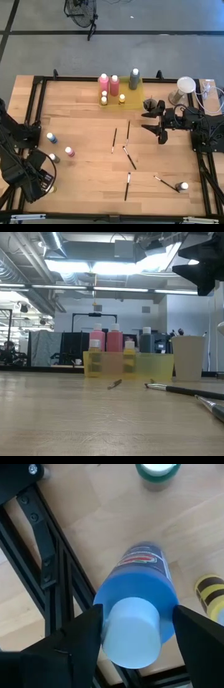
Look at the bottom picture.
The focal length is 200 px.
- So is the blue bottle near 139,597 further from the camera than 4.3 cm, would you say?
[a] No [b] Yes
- b
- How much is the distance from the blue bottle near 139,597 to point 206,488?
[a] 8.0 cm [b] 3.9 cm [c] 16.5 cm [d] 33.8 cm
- c
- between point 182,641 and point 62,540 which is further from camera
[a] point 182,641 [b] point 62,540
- b
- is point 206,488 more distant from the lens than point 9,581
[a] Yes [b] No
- b
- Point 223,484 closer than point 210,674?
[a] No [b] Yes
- a
